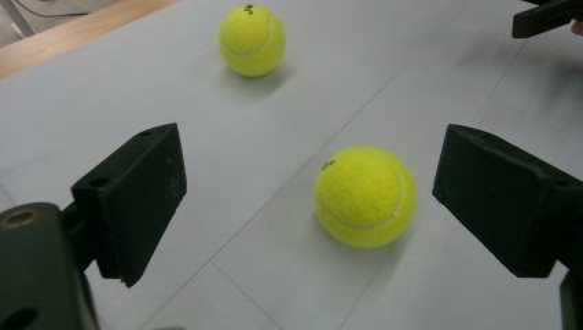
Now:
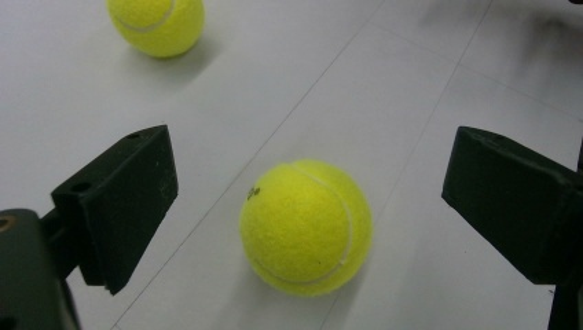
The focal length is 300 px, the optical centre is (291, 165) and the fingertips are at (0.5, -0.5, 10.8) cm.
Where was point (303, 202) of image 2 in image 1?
[368, 167]
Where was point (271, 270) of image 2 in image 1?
[340, 216]
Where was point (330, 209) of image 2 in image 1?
[388, 173]
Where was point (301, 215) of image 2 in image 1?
[367, 175]
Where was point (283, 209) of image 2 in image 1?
[353, 171]
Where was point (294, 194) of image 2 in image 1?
[362, 162]
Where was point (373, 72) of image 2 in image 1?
[415, 99]
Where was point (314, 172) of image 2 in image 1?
[376, 151]
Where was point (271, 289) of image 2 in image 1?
[334, 240]
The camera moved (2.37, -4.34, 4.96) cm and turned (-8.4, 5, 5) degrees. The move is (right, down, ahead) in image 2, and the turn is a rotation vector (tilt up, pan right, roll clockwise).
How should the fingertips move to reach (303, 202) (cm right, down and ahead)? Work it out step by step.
Match in image 1: (368, 167)
Lens distortion: small
With the camera's turn undone = (368, 167) rotated by (8.4, -5, -5) degrees = (339, 118)
Parallax in y = 118 − 202 = -84 px
Pixels from centre = 118 − 165 = -47 px
Depth = (focal length × move down − pixels from centre × move ahead) / parallax = (300 × (-4.34) − (-47) × 4.96) / (-84) = (-1302 − (-233.12)) / (-84) = -1068.88 / (-84) = 12.7 cm
Right of the camera = (x − centre x) × depth / focal length = (303 − 291) × 12.7 / 300 = 0.5 cm
Down from the camera = (y − centre y) × depth / focal length = (202 − 165) × 12.7 / 300 = 1.6 cm
From the fingertips = (right, down, depth) − fingertips = (0.5, 1.6, 12.7) − (0.5, -0.5, 10.8) = (0.0, 2.1, 1.9) cm
Would the fingertips close on that exact spot? no
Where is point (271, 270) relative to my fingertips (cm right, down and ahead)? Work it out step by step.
Match in image 1: (340, 216)
Lens distortion: small
With the camera's turn undone = (340, 216) rotated by (8.4, -5, -5) degrees = (315, 168)
Parallax in y = 168 − 270 = -102 px
Pixels from centre = 168 − 165 = 3 px
Depth = (focal length × move down − pixels from centre × move ahead) / parallax = (300 × (-4.34) − 3 × 4.96) / (-102) = (-1302 − 14.88) / (-102) = -1316.88 / (-102) = 12.9 cm
Right of the camera = (x − centre x) × depth / focal length = (271 − 291) × 12.9 / 300 = -0.9 cm
Down from the camera = (y − centre y) × depth / focal length = (270 − 165) × 12.9 / 300 = 4.5 cm
From the fingertips = (right, down, depth) − fingertips = (-0.9, 4.5, 12.9) − (0.5, -0.5, 10.8) = (-1.4, 5.0, 2.1) cm
Would the fingertips close on that exact spot? no
